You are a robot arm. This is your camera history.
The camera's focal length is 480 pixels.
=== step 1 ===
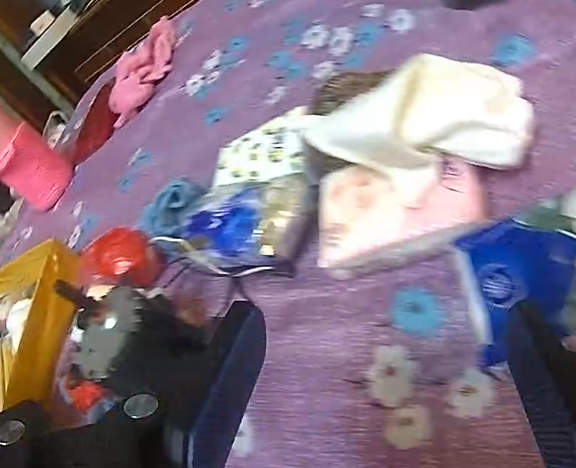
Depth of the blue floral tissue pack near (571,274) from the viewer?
That's 14.0cm.
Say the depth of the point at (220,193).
About 29.2cm from the camera.
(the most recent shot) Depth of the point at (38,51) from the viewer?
135.8cm.
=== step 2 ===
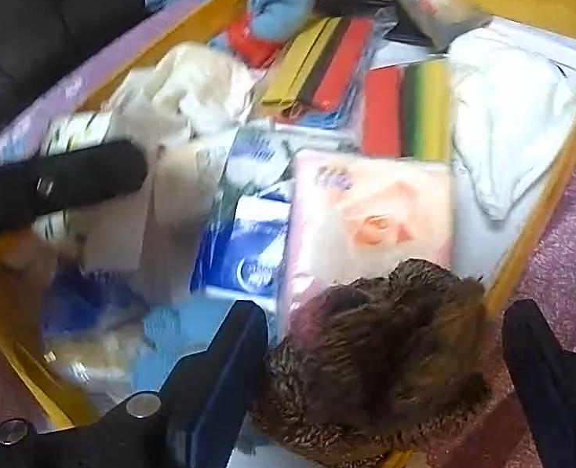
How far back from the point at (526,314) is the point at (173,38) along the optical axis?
Looks like 18.6cm.
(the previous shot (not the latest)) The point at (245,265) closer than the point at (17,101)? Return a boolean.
True
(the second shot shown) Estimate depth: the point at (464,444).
15.5cm.
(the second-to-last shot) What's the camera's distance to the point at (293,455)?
Close to 20.0cm.
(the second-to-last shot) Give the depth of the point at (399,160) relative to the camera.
19.9cm.
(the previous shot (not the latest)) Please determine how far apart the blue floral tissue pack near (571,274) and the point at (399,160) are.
They're about 8.8cm apart.
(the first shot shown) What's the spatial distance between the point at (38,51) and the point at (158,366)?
Looks like 149.2cm.
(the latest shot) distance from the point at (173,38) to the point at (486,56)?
Estimated: 18.6cm.
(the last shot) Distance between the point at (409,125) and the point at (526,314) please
Just about 13.5cm.
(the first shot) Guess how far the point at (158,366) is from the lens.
That's 24.4cm.
